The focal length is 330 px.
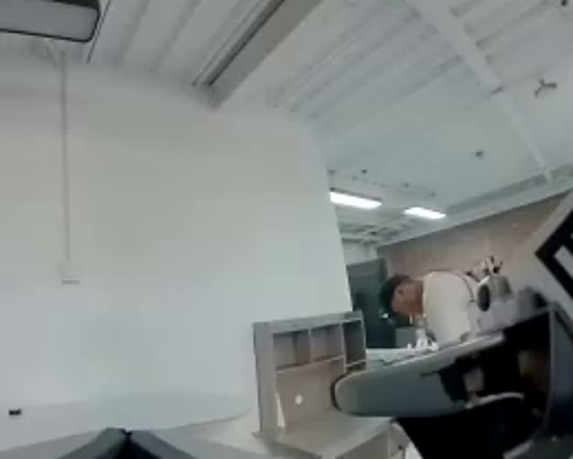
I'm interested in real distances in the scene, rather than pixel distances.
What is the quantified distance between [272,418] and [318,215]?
4.772 ft

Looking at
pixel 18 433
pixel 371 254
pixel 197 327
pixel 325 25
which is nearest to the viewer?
pixel 18 433

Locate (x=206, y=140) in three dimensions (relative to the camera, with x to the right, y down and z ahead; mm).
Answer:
(-469, -566, 2056)

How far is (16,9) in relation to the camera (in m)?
0.830

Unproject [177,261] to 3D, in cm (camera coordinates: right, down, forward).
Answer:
(-53.5, 15.8, 162.5)

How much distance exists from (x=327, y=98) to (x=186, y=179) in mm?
1531

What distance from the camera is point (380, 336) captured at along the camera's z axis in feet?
8.746

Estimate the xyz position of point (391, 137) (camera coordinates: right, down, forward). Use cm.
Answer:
(110.5, -92.8, 370.4)

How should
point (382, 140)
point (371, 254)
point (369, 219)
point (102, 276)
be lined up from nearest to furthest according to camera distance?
point (102, 276) < point (382, 140) < point (369, 219) < point (371, 254)

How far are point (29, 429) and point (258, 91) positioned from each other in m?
2.523

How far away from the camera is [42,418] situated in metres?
0.801

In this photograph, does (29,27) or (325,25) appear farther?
(325,25)

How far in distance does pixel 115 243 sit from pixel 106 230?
3.07 inches

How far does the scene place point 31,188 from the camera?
119.0 centimetres

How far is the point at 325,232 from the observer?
8.507ft

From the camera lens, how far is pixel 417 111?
3.274 metres

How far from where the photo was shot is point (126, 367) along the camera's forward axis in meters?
1.266

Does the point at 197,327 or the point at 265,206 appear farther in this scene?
the point at 265,206

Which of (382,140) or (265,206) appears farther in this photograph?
(382,140)

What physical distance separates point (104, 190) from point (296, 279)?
4.286 ft

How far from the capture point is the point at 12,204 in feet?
3.615

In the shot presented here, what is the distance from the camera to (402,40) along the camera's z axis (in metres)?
2.304

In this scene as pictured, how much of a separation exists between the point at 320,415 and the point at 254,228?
1.194 meters
